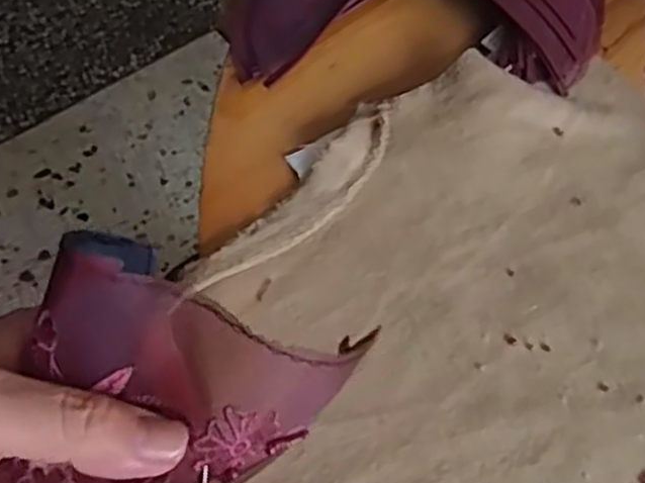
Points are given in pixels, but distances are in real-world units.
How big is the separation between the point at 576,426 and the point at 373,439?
93 mm

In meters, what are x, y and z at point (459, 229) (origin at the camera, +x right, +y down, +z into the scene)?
(0.070, -0.006, 0.405)

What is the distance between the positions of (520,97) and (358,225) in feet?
0.387

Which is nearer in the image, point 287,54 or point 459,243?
point 459,243

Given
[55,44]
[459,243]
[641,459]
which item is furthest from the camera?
[55,44]

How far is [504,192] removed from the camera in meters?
0.414

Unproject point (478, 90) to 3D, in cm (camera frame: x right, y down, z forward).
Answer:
(8.5, -8.3, 42.8)

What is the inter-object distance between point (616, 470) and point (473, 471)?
0.063 meters

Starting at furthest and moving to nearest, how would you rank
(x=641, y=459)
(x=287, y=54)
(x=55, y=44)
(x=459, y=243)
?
(x=55, y=44), (x=287, y=54), (x=459, y=243), (x=641, y=459)

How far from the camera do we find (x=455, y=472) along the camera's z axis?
1.153 feet

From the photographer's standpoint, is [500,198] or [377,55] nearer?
[500,198]

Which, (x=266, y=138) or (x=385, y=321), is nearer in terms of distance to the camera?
(x=385, y=321)

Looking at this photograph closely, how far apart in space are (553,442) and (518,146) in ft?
0.509

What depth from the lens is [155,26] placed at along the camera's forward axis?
139.1 cm

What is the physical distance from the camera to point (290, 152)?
0.426 metres

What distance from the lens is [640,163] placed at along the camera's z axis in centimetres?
43.4

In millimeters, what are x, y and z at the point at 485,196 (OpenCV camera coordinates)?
(85, -24, 413)

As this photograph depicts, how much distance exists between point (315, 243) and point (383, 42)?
14.9 centimetres

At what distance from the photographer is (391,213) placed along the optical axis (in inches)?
15.99

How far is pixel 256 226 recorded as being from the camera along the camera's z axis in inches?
15.63

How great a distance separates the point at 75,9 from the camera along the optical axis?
1.397 meters

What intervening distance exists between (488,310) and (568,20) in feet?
0.621

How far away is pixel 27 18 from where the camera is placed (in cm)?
138.3
